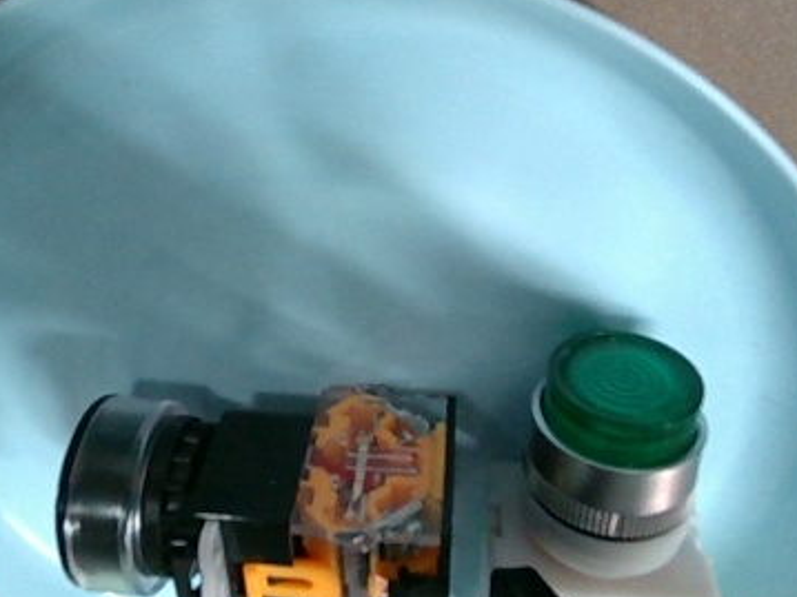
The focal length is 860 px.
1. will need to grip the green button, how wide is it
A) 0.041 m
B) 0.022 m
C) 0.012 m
B)
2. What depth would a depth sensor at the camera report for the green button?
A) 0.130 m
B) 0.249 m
A)
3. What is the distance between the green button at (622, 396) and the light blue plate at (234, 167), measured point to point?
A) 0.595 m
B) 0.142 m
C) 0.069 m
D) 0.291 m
C)
